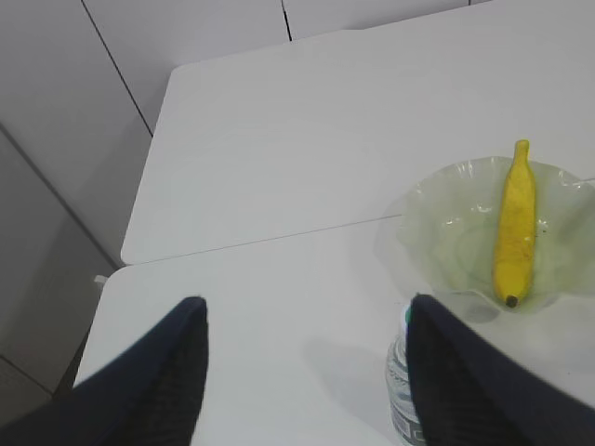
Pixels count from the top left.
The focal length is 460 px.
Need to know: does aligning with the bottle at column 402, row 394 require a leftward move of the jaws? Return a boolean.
False
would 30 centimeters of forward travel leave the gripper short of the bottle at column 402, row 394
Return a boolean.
False
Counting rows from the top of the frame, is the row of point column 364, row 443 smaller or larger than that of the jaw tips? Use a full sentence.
The row number is larger for point column 364, row 443.
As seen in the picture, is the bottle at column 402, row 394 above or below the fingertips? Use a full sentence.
The bottle at column 402, row 394 appears below the fingertips in the picture.
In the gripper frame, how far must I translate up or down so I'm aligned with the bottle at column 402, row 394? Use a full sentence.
The up/down move of the end effector in its own frame that lines it up with the bottle at column 402, row 394 is 16.8 centimeters down.
